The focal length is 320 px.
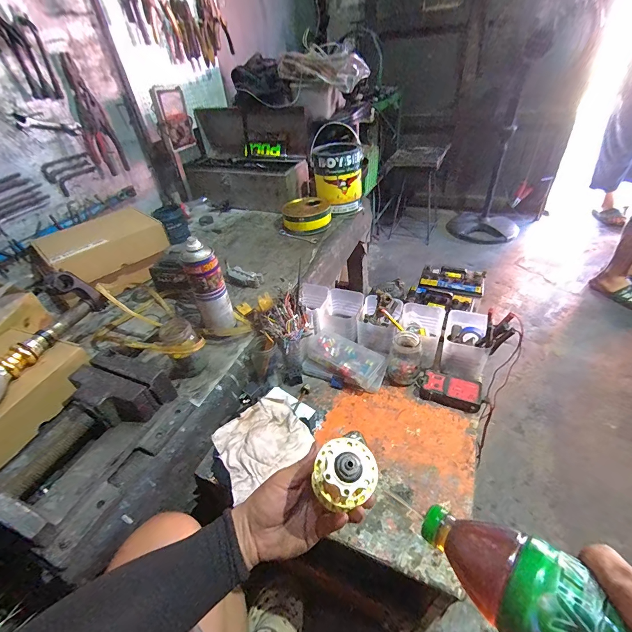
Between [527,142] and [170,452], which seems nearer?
[170,452]

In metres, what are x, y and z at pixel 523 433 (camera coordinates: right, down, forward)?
(0.676, 0.384, 1.059)

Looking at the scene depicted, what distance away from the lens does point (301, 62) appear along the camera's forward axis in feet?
3.77

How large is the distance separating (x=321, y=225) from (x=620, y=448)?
1.18 meters

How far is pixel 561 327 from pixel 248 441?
1.45m

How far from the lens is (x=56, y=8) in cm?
81.1

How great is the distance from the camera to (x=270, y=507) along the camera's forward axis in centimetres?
37.3

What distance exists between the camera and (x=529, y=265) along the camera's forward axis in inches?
70.53

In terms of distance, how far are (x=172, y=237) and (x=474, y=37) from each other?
1.97 meters

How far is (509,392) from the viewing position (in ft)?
3.90

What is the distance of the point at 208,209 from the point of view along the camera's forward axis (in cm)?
125.8

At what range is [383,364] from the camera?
65.4cm

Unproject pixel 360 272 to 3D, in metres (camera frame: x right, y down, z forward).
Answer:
(0.188, -0.184, 1.369)

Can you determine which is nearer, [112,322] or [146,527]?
[146,527]

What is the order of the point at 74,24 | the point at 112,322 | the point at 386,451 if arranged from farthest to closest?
the point at 74,24
the point at 112,322
the point at 386,451

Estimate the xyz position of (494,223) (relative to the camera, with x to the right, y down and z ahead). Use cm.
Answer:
(114.7, -59.4, 208.6)

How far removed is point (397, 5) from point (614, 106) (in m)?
1.34

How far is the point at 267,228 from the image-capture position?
3.743ft

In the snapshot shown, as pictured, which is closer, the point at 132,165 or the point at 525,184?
the point at 132,165

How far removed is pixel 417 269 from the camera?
1.78 meters

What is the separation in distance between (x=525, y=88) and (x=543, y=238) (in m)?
0.90

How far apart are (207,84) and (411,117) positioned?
56.06 inches

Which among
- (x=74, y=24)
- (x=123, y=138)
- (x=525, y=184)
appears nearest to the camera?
(x=74, y=24)
